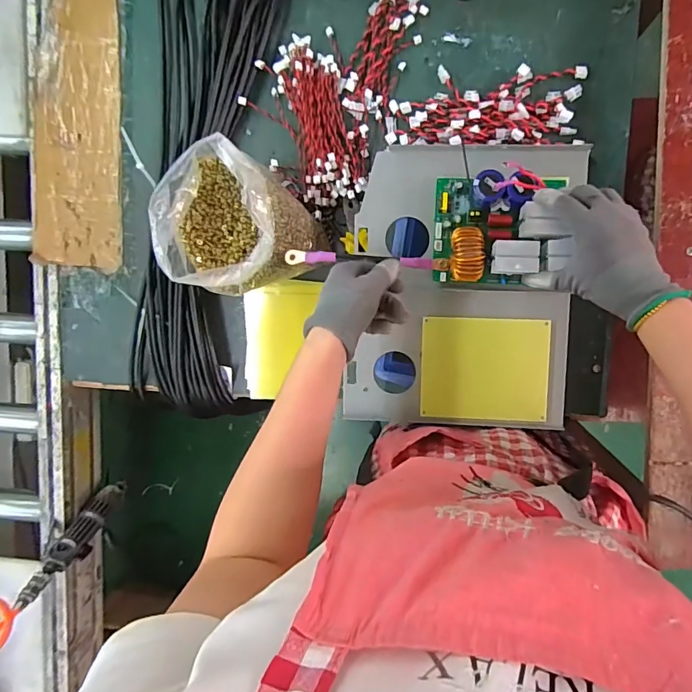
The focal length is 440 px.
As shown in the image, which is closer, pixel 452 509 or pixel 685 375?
pixel 452 509

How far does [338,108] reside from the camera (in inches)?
23.63

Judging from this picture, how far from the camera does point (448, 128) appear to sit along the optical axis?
549mm

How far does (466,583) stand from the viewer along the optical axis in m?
0.225

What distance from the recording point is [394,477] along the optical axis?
0.355 metres

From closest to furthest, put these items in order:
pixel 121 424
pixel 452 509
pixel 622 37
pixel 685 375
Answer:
1. pixel 452 509
2. pixel 685 375
3. pixel 622 37
4. pixel 121 424

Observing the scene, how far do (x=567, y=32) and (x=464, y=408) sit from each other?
503mm

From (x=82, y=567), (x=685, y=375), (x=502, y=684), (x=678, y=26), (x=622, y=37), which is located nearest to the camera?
(x=502, y=684)

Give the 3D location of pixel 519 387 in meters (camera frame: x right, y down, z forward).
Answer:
(0.214, 0.049, 0.518)

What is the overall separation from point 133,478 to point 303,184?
124.2 cm

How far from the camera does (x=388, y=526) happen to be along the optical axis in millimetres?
274

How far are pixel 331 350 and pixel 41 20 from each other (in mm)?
683

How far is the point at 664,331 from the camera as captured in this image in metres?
0.353

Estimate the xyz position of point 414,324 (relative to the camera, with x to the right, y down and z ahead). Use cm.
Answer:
(8.7, -2.7, 53.5)

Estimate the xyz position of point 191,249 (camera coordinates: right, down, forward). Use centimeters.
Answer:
(-18.4, -12.1, 57.0)

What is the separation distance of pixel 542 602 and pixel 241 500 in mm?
262

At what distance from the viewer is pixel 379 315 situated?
0.482 meters

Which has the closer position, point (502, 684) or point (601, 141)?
point (502, 684)

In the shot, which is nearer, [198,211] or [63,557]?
[198,211]

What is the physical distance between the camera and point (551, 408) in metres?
0.516

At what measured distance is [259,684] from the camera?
0.200 m

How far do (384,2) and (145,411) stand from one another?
1313 mm

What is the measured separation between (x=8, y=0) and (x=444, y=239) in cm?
71.4
